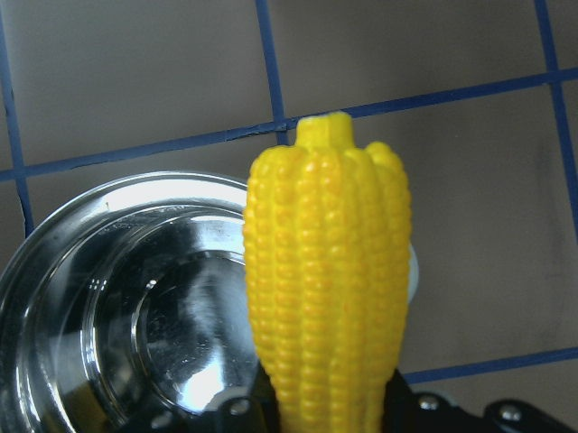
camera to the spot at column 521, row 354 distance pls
362 mm.

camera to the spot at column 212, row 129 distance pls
373 mm.

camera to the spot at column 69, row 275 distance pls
276 mm.

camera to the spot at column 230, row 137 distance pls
372 mm.

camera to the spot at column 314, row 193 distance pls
116 mm.

